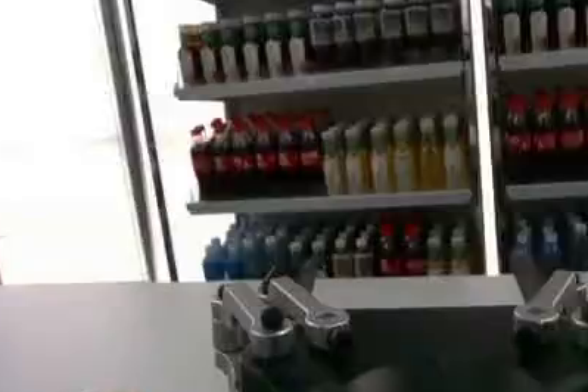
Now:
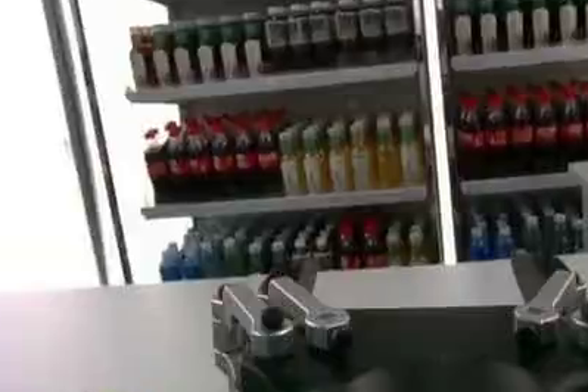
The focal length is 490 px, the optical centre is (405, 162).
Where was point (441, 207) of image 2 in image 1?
[484, 211]
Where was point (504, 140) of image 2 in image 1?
[553, 143]
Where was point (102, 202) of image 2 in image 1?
[150, 197]
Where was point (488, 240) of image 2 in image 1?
[533, 247]
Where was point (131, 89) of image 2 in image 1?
[179, 86]
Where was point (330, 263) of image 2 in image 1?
[370, 264]
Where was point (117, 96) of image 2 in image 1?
[165, 94]
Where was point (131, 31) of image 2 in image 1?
[180, 29]
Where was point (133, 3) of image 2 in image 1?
[183, 2]
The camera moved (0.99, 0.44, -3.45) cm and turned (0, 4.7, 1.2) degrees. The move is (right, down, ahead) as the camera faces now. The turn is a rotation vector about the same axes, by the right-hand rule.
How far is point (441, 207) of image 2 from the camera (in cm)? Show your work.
Same point in image 1: (484, 211)
Lens distortion: small
Without the rotation = (484, 211) rotated by (0, -4.7, -1.2) degrees = (444, 209)
Parallax in x = 444 - 441 = 3 px, too small to triangulate
Estimated depth ≈ 133.3 cm
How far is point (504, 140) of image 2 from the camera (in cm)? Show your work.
Same point in image 1: (553, 143)
Lens distortion: small
Without the rotation = (553, 143) rotated by (0, -4.7, -1.2) degrees = (510, 141)
Parallax in x = 510 - 504 = 6 px, too small to triangulate
Estimated depth ≈ 141.0 cm
